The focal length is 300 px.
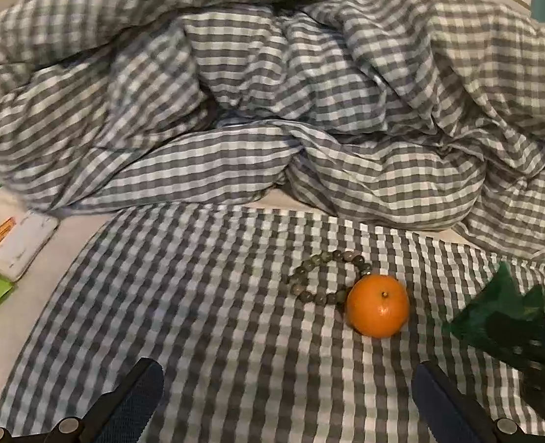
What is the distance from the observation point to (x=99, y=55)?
0.257 m

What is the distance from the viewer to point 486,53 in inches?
8.60

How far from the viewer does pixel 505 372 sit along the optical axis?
205mm

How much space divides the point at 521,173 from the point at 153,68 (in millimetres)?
442

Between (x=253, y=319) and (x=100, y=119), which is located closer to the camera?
(x=253, y=319)

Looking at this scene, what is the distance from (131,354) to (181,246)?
0.420 feet

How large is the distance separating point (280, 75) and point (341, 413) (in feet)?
1.098

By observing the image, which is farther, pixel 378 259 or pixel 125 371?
pixel 378 259

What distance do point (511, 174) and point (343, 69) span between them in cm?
24.3

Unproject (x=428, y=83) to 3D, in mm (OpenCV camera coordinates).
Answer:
(148, -143, 248)

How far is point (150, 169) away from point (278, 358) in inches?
9.86

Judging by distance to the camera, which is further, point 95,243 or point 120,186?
point 120,186

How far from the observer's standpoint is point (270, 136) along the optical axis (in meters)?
0.335

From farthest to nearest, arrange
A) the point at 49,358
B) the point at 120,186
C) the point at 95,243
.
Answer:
1. the point at 120,186
2. the point at 95,243
3. the point at 49,358

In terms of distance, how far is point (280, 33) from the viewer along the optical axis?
310 mm

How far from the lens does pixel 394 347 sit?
0.233 metres

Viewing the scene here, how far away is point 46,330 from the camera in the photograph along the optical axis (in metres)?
0.208

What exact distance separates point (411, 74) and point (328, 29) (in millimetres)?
118

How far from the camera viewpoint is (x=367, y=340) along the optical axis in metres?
0.237

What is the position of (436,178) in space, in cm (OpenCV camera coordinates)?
(19.3, -5.8, 32.3)

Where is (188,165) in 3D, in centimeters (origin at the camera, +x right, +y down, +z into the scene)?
(-9.5, -6.6, 33.3)

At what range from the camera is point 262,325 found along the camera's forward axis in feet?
0.811

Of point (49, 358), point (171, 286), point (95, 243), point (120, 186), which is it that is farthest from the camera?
point (120, 186)
